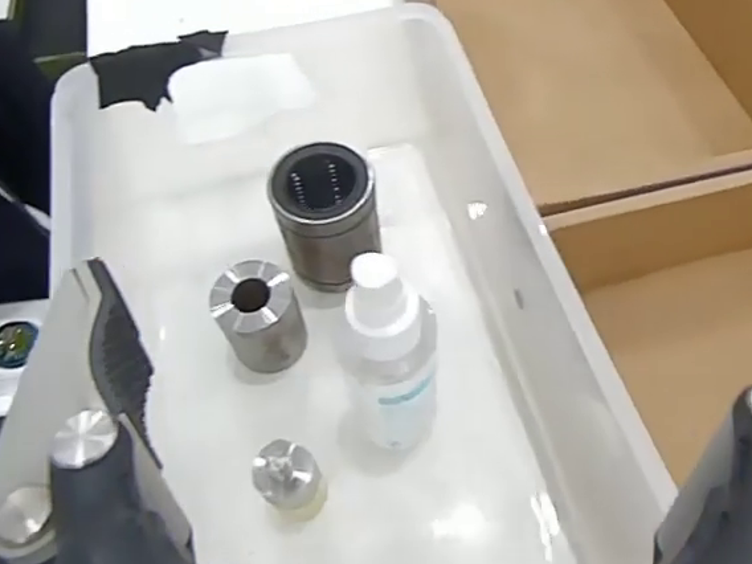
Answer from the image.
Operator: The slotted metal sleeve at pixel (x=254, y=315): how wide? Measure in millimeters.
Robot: 35 mm
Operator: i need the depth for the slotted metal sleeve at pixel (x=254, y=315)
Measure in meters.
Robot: 0.287 m
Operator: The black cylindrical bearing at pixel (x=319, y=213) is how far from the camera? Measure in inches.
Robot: 11.6 in
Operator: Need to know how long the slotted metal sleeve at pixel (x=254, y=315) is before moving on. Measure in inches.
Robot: 2.3 in
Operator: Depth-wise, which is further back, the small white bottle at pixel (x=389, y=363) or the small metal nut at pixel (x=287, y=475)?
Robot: The small metal nut
